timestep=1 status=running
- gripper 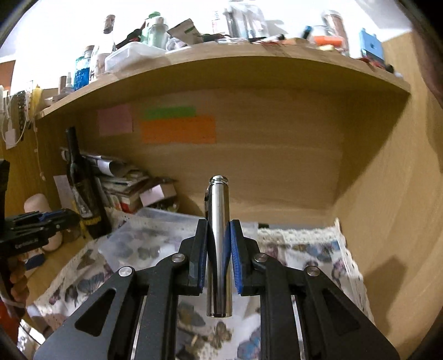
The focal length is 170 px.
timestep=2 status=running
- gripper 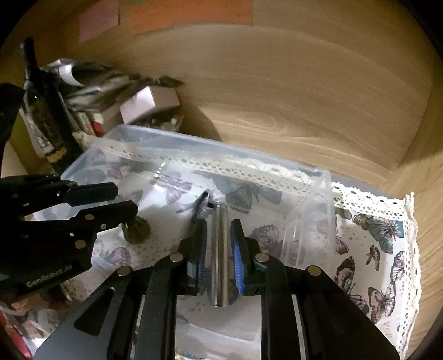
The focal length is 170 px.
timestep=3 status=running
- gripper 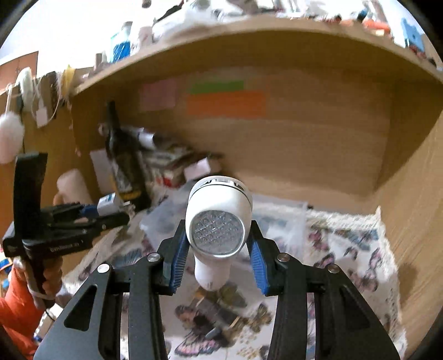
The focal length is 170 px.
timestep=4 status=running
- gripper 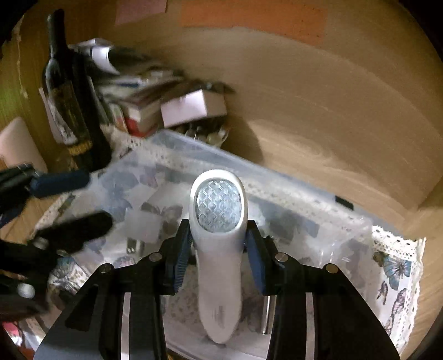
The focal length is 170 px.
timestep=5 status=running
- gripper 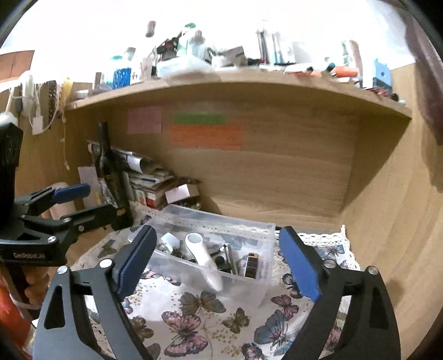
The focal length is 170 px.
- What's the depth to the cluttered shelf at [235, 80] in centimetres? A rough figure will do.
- 19 cm
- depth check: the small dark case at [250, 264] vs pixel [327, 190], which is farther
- Pixel [327, 190]
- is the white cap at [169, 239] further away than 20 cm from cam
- Yes
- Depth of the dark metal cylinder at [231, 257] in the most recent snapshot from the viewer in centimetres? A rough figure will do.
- 34 cm
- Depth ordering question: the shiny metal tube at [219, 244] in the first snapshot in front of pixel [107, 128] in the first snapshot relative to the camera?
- Yes
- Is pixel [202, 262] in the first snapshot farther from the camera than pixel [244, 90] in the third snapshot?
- No
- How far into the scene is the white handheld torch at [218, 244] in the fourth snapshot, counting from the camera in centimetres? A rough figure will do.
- 11 cm
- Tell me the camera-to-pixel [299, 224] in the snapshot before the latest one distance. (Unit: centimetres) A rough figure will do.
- 20 cm
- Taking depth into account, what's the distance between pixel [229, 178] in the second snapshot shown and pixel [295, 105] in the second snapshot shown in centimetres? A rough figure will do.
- 15 cm
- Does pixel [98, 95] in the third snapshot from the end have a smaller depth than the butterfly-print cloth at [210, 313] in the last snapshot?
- No
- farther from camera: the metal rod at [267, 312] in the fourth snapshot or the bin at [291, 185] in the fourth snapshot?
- The bin
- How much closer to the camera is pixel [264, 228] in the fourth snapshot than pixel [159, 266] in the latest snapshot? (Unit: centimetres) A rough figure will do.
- 8 cm
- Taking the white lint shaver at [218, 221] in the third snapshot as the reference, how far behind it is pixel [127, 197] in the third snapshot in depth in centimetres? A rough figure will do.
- 29 cm
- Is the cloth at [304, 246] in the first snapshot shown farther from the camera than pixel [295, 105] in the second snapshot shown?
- Yes
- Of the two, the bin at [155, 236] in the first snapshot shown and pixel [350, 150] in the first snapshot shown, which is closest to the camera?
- Pixel [350, 150] in the first snapshot shown
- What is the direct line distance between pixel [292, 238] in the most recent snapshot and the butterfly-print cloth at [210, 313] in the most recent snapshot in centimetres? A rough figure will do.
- 23 cm
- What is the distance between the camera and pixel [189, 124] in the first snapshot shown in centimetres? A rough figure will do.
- 39 cm
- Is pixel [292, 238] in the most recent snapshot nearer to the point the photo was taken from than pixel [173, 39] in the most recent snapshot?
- Yes
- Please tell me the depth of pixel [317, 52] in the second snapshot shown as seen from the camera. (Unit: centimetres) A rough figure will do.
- 15 cm
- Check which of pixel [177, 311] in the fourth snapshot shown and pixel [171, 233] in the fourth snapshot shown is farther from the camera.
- Pixel [171, 233] in the fourth snapshot shown
